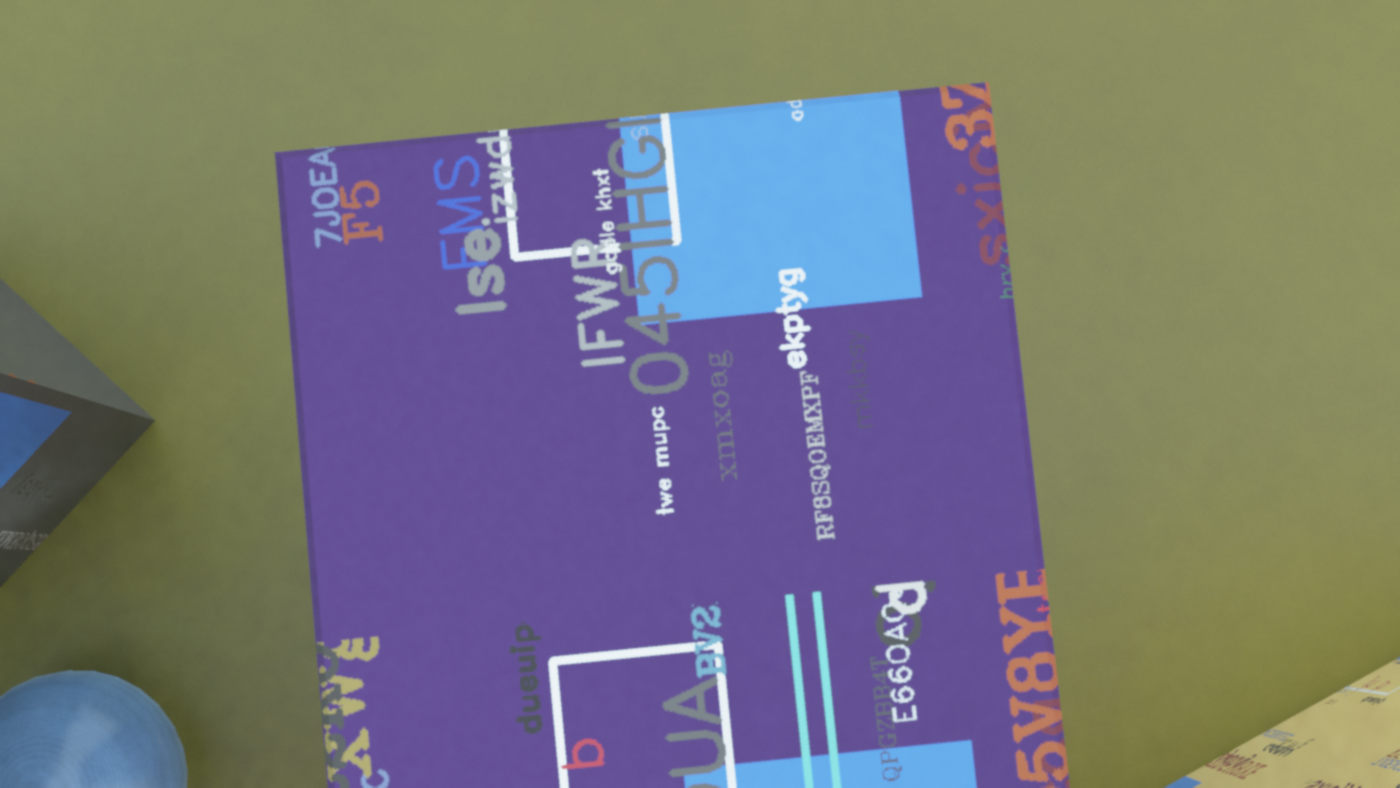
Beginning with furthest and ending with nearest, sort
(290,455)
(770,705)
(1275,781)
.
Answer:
(290,455), (1275,781), (770,705)

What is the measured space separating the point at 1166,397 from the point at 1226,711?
0.057 metres

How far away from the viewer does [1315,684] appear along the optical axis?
1.239ft

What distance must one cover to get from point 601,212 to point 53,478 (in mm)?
186

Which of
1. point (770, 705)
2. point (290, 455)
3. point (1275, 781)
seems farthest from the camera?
point (290, 455)

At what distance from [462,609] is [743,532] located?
0.027m

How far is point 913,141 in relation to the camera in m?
0.202

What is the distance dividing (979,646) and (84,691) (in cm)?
20.0

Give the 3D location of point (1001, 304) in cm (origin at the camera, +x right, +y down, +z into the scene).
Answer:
(2.9, -0.9, 20.1)

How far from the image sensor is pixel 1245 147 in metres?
0.386

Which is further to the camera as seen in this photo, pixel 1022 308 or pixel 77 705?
pixel 1022 308

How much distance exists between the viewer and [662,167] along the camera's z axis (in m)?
0.202

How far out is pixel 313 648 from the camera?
0.378 metres

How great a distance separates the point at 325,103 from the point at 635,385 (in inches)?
8.04

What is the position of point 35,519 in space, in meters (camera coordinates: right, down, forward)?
(-0.115, 0.022, 0.364)

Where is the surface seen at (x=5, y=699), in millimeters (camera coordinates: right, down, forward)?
(-116, 51, 350)

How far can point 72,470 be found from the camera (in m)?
0.361

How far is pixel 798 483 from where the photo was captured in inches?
7.84

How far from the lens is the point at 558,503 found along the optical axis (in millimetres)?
199

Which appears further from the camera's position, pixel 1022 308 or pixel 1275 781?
pixel 1022 308

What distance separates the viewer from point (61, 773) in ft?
1.110
